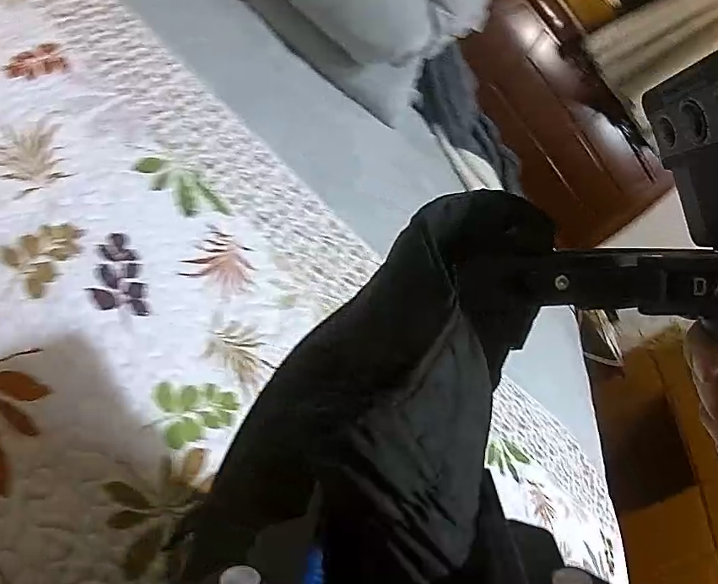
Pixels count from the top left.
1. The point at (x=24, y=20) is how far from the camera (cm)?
About 45.7 centimeters.
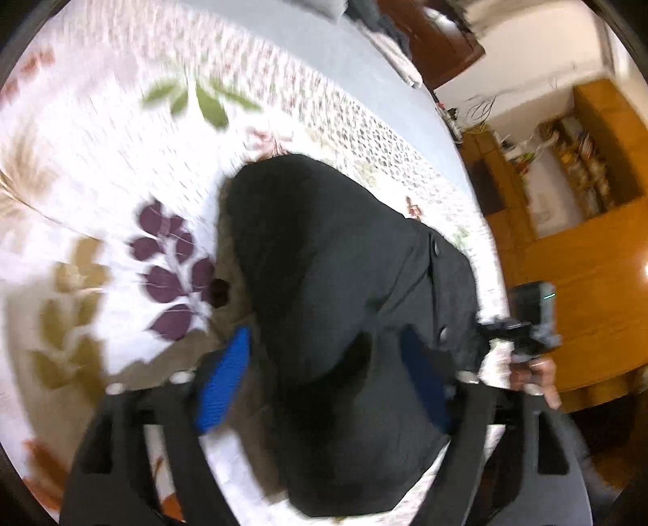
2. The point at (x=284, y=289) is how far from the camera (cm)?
About 13.2 centimeters.
